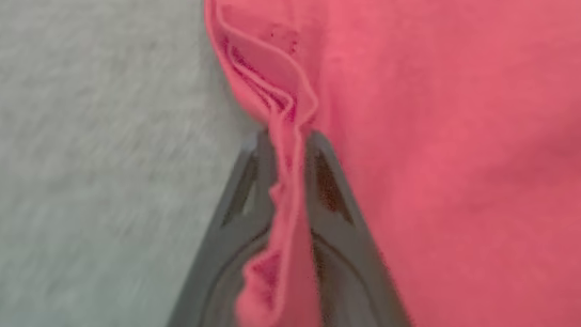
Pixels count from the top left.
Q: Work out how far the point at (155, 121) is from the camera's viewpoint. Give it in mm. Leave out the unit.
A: 109
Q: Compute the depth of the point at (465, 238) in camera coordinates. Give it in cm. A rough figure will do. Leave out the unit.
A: 10
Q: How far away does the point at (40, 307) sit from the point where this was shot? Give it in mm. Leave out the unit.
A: 90
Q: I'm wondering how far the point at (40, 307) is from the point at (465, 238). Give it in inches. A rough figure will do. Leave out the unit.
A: 3
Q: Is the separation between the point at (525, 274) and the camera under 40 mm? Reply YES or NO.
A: NO
